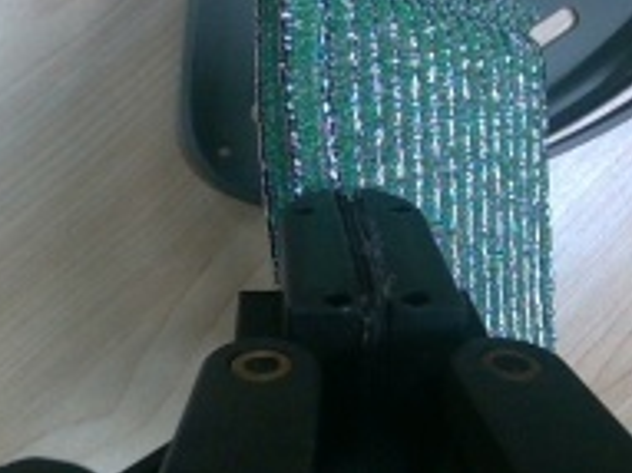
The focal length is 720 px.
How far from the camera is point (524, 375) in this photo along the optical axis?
0.244 ft

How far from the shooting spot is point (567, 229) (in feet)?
0.853

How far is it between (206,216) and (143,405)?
6.5 centimetres

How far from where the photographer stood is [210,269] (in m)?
0.234

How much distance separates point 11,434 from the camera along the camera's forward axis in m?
0.226

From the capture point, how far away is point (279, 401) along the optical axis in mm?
69

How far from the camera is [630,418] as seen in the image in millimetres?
273

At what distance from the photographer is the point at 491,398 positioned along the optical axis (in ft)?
0.231

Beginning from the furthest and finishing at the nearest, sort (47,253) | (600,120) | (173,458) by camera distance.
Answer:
(600,120), (47,253), (173,458)

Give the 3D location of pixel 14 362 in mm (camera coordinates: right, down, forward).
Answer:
(-96, 40, 224)

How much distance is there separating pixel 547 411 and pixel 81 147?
0.186m

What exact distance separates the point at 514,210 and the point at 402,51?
0.048 m

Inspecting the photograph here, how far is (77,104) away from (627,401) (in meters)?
0.221

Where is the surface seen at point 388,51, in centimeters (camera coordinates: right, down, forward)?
(1.5, -3.9, 15.0)

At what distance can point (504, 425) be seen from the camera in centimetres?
6.6

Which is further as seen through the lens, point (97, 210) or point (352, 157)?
point (97, 210)

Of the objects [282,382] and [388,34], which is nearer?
[282,382]

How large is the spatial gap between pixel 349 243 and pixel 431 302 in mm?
20

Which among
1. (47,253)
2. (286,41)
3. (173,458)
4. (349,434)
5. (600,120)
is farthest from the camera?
(600,120)

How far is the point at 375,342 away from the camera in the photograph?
83 millimetres

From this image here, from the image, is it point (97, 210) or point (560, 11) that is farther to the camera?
point (560, 11)

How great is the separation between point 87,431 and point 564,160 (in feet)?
0.614

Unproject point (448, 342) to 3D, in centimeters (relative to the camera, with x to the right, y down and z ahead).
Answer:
(1.5, 1.2, 8.3)
